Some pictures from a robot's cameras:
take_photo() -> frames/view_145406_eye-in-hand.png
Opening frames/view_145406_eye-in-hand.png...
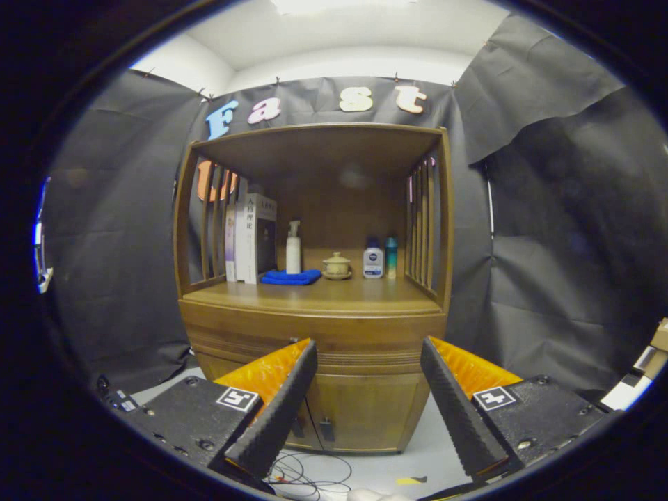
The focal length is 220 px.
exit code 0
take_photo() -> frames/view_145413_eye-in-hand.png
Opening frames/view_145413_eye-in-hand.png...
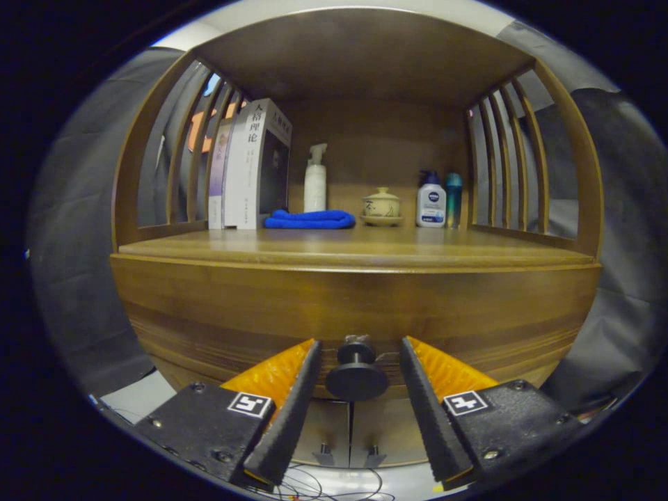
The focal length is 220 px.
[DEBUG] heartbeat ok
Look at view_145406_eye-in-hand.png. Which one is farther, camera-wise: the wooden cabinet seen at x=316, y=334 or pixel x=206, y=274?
Pixel x=206, y=274.
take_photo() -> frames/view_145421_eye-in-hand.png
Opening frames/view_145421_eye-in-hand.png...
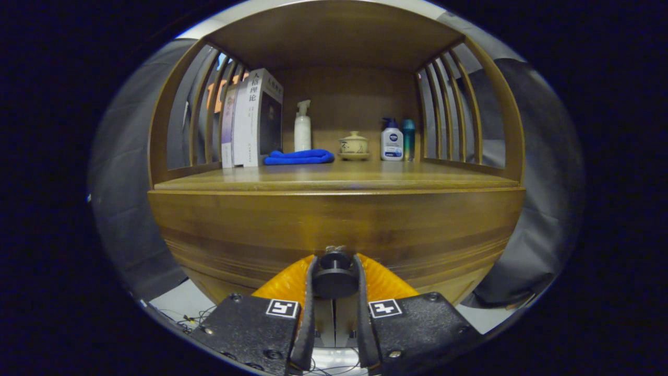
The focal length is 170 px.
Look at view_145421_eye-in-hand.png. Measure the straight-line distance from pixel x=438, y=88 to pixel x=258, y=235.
51.3 cm.
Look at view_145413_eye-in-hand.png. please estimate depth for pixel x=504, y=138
26.8 cm.
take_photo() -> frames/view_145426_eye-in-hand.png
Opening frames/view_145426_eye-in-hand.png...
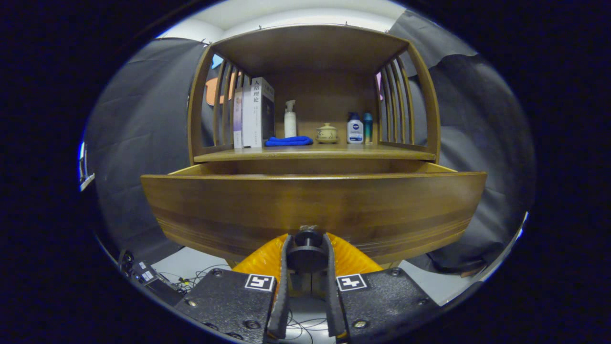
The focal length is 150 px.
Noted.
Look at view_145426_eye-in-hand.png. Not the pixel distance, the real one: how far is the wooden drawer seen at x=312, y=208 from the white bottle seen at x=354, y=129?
49.3 cm.
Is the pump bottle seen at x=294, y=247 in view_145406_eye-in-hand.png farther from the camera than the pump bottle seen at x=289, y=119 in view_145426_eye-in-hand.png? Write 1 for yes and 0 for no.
1
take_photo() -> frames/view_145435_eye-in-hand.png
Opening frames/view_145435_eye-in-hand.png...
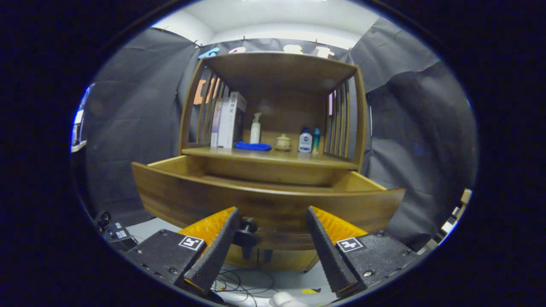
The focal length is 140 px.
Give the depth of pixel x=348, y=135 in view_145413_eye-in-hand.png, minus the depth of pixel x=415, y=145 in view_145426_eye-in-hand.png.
12.5 cm.
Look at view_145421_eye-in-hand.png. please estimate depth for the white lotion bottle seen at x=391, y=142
42.4 cm.
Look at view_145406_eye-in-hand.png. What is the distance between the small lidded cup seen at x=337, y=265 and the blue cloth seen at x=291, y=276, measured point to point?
13.7 cm.
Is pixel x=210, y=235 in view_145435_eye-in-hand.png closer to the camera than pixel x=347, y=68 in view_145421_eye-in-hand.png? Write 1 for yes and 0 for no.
1
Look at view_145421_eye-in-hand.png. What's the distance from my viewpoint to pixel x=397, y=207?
13.3 cm.
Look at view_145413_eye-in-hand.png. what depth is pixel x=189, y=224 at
30.8 cm.
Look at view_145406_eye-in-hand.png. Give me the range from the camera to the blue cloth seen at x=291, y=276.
58.7 cm.
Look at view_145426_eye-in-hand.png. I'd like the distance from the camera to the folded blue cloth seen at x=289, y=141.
45.6 cm.
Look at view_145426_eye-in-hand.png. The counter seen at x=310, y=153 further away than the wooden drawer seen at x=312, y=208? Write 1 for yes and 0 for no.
1
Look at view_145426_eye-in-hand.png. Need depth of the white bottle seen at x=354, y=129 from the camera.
54.0 cm.
